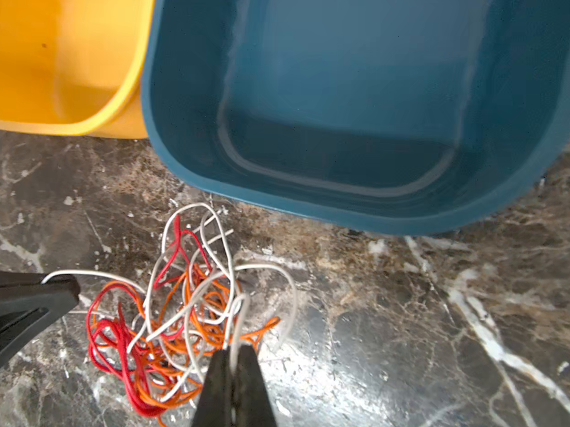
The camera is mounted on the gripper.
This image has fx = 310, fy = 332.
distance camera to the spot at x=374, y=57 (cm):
17.3
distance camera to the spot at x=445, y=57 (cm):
16.6
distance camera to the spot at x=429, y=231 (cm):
11.0
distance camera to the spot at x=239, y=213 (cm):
19.6
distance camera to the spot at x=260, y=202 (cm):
12.3
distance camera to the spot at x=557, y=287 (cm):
16.1
